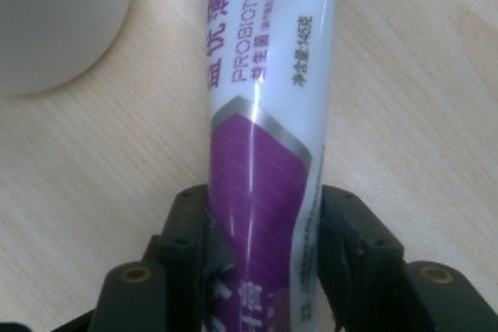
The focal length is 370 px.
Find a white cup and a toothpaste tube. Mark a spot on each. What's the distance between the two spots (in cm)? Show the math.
White cup: at (9, 41), depth: about 7.9 cm
Toothpaste tube: at (270, 24), depth: about 7.1 cm
Offset across the image: about 5.6 cm
Depth offset = 7.9 - 7.1 = 0.8 cm
Total distance = sqrt(offset across the image^2 + depth offset^2) = sqrt(5.6^2 + 0.8^2) = 5.7 cm
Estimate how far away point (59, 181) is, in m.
0.113
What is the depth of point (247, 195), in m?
0.073
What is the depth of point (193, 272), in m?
0.068
